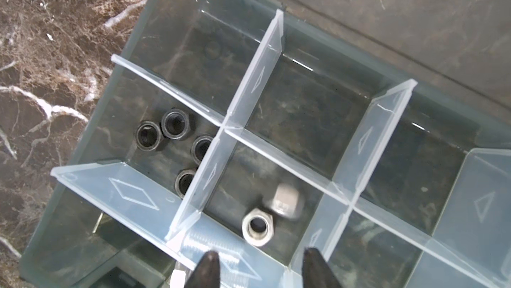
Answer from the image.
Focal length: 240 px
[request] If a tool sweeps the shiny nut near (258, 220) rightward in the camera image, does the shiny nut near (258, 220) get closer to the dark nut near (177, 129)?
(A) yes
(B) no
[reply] B
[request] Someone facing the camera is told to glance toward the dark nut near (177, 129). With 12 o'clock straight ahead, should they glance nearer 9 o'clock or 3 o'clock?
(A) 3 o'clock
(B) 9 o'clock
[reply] A
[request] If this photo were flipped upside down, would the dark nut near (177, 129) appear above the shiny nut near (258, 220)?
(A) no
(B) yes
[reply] A
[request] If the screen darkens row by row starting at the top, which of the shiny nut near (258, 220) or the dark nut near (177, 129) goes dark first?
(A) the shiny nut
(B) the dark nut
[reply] B
